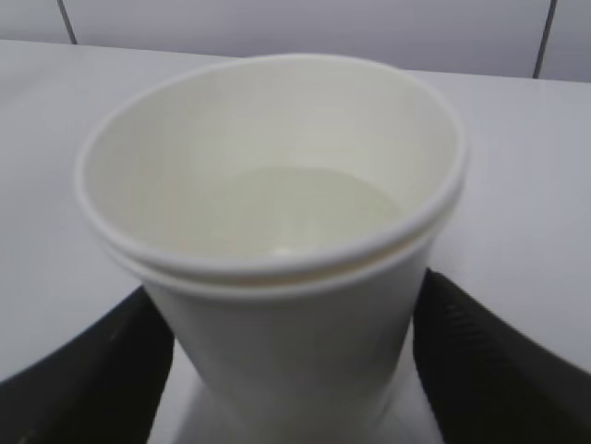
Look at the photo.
What distance is the spot at (x=440, y=66) from the camera at?
Options: 337 millimeters | 589 millimeters
337 millimeters
Depth reading at the spot at (x=543, y=29)?
Options: 210 millimeters | 298 millimeters | 148 millimeters
298 millimeters
I wonder if the spot at (x=271, y=74) is further away from the camera than the spot at (x=571, y=322).
Options: Yes | No
No
More than 100 millimeters between the camera and the spot at (x=18, y=181)?
Options: No | Yes
Yes
What's the depth to the spot at (x=467, y=261)?
Options: 84 millimeters | 41 millimeters | 172 millimeters
172 millimeters
From the viewpoint of this shot, is the spot at (x=571, y=319) under 90 millimeters away?
Options: Yes | No
No
Q: distance between the spot at (x=18, y=181) and the spot at (x=271, y=74)?
Options: 44 millimeters | 92 millimeters | 21 millimeters | 194 millimeters
194 millimeters
Based on this photo, what's the distance between the spot at (x=571, y=322) and the spot at (x=440, y=66)?
Options: 406 millimeters | 694 millimeters | 237 millimeters | 1189 millimeters
237 millimeters
